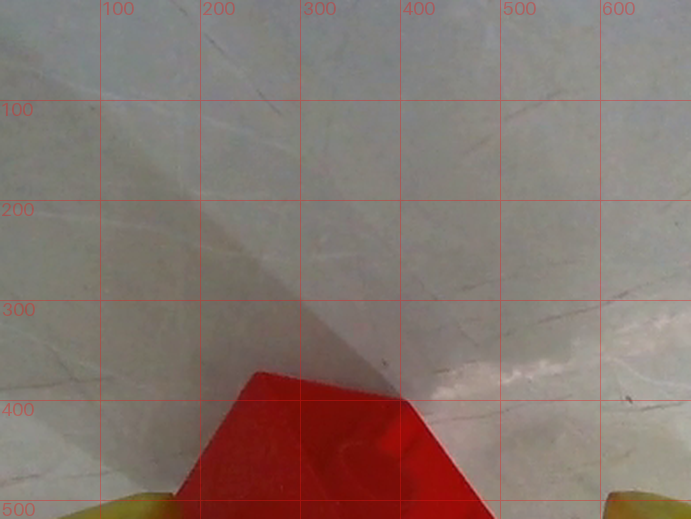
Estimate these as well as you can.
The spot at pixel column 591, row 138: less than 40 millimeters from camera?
no
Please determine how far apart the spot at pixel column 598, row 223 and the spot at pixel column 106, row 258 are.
about 76 millimeters
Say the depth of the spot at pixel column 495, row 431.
about 118 millimeters
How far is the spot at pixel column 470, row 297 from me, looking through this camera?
about 110 millimeters
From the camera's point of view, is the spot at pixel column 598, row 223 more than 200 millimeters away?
no
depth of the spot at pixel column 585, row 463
about 121 millimeters
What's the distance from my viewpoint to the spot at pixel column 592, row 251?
about 108 millimeters
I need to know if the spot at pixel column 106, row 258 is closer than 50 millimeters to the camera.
no
